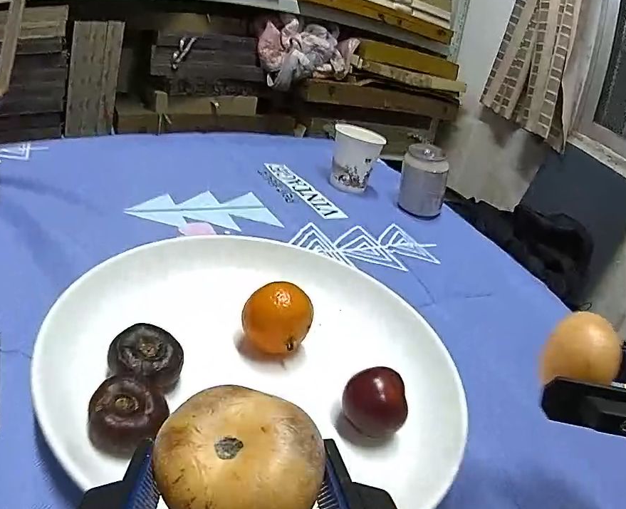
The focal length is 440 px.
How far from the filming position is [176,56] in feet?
4.21

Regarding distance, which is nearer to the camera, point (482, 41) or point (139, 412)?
point (139, 412)

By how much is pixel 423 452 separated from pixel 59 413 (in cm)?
20.1

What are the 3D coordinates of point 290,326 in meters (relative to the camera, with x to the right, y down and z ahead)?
(-0.013, 0.044, 0.267)

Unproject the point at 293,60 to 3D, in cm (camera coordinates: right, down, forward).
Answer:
(-4.0, -64.7, 135.7)

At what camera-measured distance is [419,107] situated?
65.58 inches

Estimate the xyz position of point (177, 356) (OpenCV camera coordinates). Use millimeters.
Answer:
(-76, 56, 233)

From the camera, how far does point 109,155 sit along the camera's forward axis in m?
0.55

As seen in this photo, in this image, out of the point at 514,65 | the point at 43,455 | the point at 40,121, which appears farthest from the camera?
the point at 514,65

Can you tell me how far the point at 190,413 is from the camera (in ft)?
0.34

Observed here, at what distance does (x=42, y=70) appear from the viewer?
1.09 meters

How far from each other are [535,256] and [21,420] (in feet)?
4.25

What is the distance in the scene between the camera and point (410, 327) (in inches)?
12.35

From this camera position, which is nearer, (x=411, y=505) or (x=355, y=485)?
(x=355, y=485)

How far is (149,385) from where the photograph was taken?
20.7cm

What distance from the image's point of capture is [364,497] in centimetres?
8.6

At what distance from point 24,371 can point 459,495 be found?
0.28m

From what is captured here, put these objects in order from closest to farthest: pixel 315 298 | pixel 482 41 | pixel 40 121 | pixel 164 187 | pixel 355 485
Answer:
pixel 355 485 → pixel 315 298 → pixel 164 187 → pixel 40 121 → pixel 482 41

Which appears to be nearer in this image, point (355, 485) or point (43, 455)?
point (355, 485)

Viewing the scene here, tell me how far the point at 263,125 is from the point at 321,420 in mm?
1421

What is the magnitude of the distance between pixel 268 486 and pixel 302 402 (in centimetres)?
17.1

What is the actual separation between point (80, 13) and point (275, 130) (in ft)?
2.62

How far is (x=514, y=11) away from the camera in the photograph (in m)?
1.45
